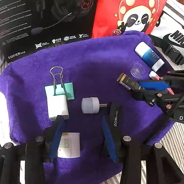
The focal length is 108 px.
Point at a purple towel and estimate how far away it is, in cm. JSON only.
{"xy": [93, 60], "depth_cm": 20.8}
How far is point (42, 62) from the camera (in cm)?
17.1
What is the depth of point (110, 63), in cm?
20.9
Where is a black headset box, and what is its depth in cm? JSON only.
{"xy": [42, 8], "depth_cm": 13.6}
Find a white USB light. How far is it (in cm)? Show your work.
Pixel: (90, 107)
Opposite edges: (81, 105), (107, 105)
Apparent size = 107 − 81 = 26 px
Real size ≈ 3.7 cm
Depth = focal length × real size ÷ apparent size = 108 × 3.7 ÷ 26 = 15.4 cm
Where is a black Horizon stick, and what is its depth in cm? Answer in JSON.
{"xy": [115, 118], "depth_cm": 14.7}
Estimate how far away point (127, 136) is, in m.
0.07
